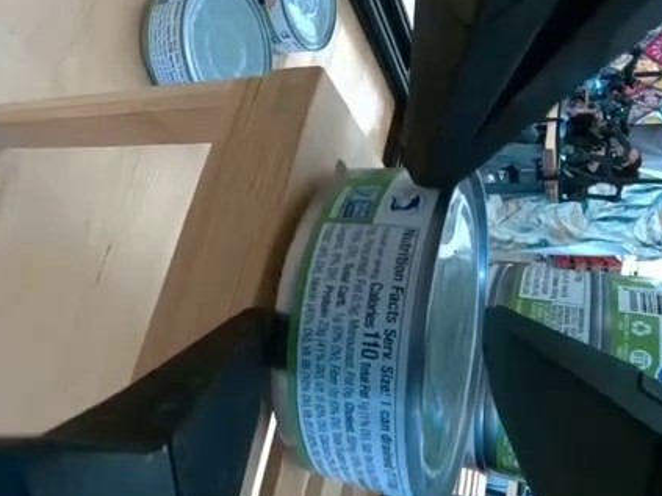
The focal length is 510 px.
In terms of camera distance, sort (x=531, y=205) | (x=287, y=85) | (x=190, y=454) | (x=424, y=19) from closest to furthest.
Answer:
(x=190, y=454)
(x=424, y=19)
(x=287, y=85)
(x=531, y=205)

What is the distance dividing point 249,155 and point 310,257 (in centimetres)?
3.6

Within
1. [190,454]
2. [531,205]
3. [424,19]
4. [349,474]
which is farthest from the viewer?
[531,205]

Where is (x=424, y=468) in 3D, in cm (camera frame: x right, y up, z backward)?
(2.0, -4.7, -10.9)

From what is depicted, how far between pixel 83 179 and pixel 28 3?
8.2 cm

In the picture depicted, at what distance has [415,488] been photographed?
0.353ft

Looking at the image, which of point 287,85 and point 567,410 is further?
point 287,85

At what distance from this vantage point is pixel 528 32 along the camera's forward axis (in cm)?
8.3

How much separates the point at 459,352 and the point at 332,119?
7.0cm

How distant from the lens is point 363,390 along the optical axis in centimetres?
10.2

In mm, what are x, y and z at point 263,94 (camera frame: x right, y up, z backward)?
(-18, 41, -136)

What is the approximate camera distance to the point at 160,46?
0.275 m

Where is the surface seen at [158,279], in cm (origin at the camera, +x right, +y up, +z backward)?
(-10.6, -1.9, -31.0)

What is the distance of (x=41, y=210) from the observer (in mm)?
237

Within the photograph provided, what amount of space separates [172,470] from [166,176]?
0.273 metres

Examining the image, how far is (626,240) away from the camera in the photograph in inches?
147.49

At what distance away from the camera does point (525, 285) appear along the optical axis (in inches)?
7.45

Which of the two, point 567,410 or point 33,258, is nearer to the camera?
point 567,410

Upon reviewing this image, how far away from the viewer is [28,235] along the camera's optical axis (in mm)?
233

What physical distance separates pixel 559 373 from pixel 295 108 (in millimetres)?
88

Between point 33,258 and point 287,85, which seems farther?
point 33,258

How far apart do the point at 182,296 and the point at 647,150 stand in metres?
4.050

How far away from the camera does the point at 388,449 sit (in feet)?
0.341
